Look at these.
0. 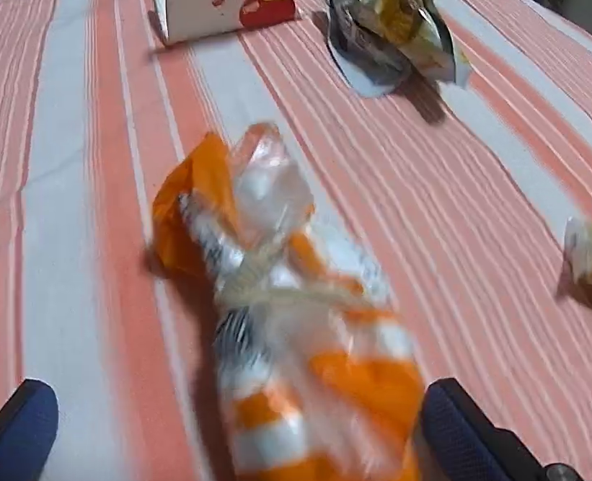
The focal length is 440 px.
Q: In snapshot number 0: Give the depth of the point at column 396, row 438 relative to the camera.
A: ~0.082 m
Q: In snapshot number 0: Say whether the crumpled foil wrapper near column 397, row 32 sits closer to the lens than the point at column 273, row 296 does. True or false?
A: false
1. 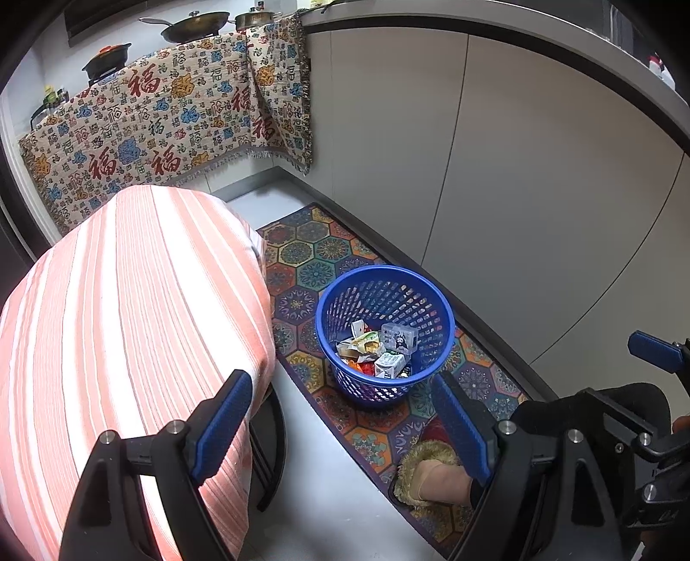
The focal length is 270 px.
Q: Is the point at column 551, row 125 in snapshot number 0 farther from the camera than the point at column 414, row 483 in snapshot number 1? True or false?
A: false
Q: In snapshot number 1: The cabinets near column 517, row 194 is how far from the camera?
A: ~0.361 m
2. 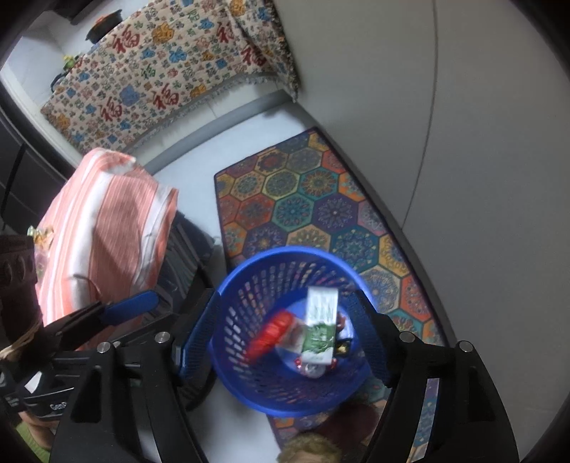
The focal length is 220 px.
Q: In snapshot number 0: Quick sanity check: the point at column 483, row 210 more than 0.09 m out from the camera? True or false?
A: true
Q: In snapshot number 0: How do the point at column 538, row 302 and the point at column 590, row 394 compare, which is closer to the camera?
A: the point at column 590, row 394
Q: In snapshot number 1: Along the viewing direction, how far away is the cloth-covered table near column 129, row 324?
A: ~0.195 m
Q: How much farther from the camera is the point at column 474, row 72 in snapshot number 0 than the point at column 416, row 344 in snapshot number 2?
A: 0.156 m
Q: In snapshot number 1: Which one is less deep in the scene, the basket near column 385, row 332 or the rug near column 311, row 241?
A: the basket
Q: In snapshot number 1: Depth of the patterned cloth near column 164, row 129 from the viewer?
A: ~0.638 m
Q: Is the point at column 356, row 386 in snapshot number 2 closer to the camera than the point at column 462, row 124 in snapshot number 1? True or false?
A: true
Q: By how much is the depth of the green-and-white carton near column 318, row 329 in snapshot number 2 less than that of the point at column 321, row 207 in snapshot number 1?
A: 0.664 m
